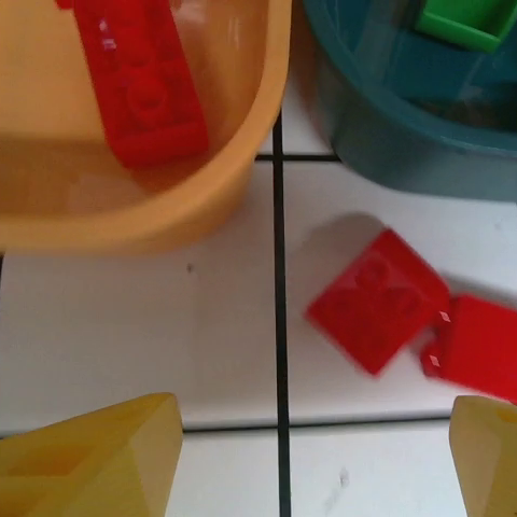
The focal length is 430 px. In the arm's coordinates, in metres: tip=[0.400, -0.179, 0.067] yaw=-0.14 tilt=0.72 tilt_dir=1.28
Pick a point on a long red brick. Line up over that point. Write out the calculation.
Long red brick: pixel (139, 75)
Where the gripper would land: (292, 398)
Error right in the picture ≈ -0.057 m
Error up in the picture ≈ 0.107 m
Picture right, in the arm's axes = (cos(yaw), sin(yaw)) = (cos(-0.14), sin(-0.14)) = (0.990, -0.140)
Picture up, in the arm's axes = (-sin(yaw), cos(yaw)) = (0.140, 0.990)
Move = error right × picture right + error up × picture up = -0.057 × (0.990, -0.140) + 0.107 × (0.140, 0.990) = (-0.041, 0.114) m
Target = tip + move = (0.400, -0.179) + (-0.041, 0.114) = (0.359, -0.065) m
Length of the move = √((-0.041)² + 0.114²) = 0.121 m
Lined up before the move (within 0.02 m)? 0.121 ≥ 0.02, so no
